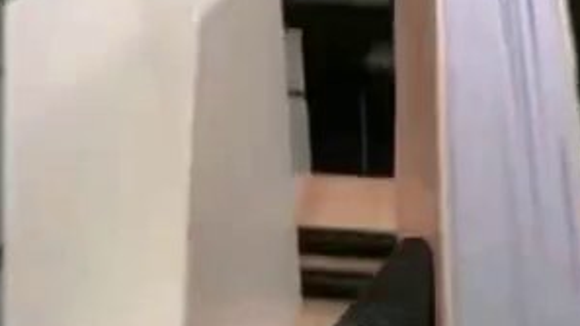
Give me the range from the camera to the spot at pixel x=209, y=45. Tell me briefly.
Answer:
The distance from the camera to the spot at pixel x=209, y=45 is 12.0 in.
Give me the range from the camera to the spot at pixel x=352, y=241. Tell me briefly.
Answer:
The distance from the camera to the spot at pixel x=352, y=241 is 22.8 in.
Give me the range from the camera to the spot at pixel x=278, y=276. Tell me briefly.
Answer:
The distance from the camera to the spot at pixel x=278, y=276 is 18.1 in.
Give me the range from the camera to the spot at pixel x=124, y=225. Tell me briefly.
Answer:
The distance from the camera to the spot at pixel x=124, y=225 is 12.0 in.
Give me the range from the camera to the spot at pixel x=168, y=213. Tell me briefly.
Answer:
The distance from the camera to the spot at pixel x=168, y=213 is 11.9 in.
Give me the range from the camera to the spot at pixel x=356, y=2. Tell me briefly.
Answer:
The distance from the camera to the spot at pixel x=356, y=2 is 28.1 in.
